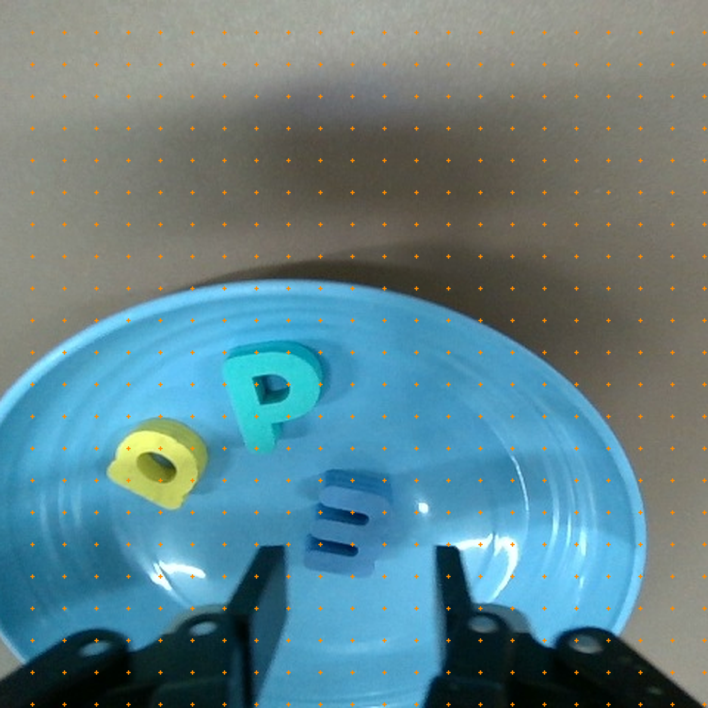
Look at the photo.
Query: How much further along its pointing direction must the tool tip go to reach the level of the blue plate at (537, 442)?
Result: ~0.6 centimetres
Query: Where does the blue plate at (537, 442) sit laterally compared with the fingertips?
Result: 5.2 centimetres to the right
